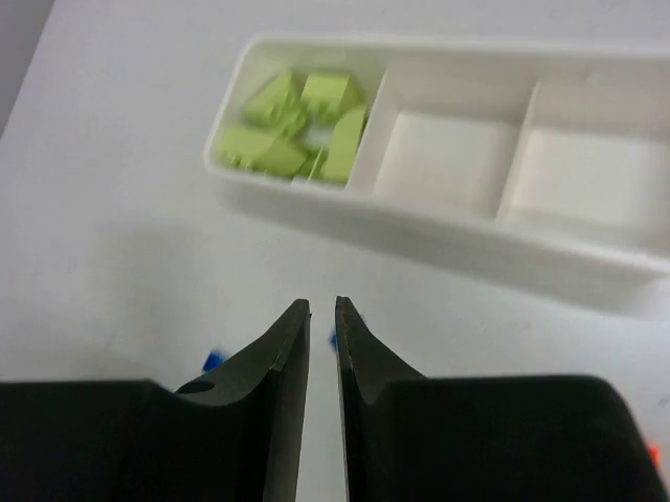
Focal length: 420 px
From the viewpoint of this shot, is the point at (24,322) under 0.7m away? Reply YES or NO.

YES

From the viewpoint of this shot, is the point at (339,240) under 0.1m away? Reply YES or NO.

NO

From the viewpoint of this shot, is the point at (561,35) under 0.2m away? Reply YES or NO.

NO

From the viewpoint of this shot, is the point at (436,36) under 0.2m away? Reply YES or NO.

NO

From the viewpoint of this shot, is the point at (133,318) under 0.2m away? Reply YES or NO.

NO

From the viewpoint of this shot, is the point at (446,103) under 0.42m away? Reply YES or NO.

YES

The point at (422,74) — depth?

0.242m

